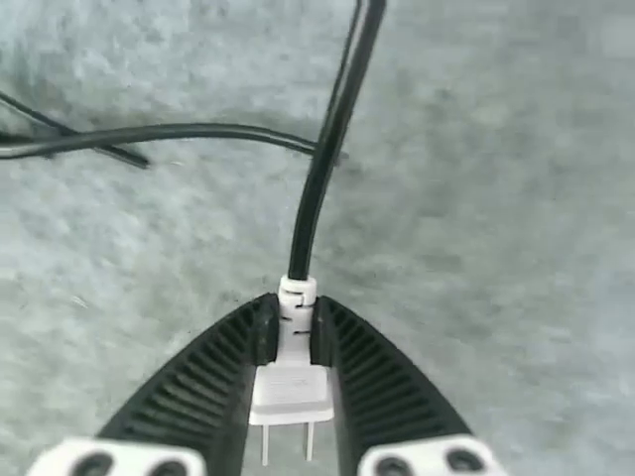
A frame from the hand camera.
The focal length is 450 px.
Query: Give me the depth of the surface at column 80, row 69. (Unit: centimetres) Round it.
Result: 13 centimetres
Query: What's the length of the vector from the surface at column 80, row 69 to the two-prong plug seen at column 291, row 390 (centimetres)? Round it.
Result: 11 centimetres
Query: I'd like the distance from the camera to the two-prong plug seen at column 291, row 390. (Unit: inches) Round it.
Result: 5 inches
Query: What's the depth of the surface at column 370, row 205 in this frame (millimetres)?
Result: 150 millimetres
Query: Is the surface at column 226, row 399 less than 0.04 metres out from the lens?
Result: No
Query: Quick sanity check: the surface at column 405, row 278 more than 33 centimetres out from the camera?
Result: No
